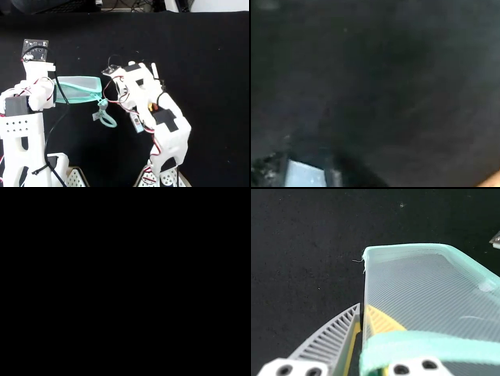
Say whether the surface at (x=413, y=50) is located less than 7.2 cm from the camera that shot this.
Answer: No
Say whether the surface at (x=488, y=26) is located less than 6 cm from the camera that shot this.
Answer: No
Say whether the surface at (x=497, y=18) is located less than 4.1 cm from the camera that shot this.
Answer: No
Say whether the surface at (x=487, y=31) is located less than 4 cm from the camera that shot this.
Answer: No
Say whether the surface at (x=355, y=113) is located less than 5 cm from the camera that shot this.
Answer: No
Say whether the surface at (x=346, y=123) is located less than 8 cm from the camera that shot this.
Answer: No
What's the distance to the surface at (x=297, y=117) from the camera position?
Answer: Approximately 11.4 cm
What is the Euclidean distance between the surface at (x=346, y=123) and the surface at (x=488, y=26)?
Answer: Approximately 4.8 cm
